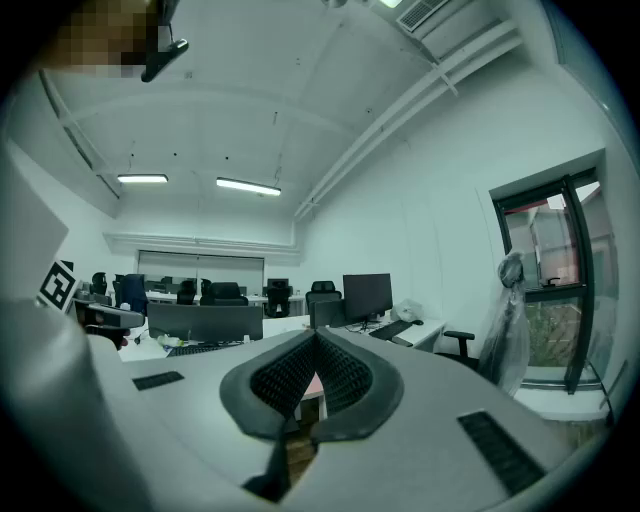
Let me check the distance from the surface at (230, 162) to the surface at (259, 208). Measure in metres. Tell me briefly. 1.44 m
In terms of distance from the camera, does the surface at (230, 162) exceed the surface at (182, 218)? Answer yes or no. no
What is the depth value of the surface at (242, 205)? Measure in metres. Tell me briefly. Roughly 3.53 m.
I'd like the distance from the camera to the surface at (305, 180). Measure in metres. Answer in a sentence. The depth is 3.15 m.
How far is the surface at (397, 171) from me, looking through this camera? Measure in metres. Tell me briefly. 1.64 m.
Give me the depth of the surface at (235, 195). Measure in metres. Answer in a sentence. The surface at (235, 195) sits about 3.28 m away.
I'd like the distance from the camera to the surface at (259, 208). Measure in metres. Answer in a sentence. That's 3.73 m.
